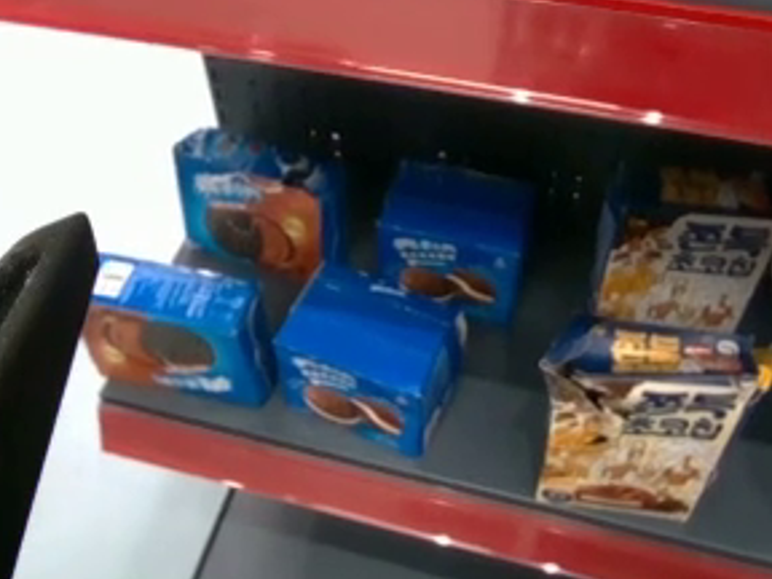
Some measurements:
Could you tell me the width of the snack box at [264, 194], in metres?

Maybe 0.097 m.

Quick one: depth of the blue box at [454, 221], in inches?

Depth: 25.9 in.

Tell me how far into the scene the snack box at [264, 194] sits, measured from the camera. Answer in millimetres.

Close to 678 mm.

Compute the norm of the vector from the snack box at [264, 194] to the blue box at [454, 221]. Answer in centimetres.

Best guess: 14.9 cm.

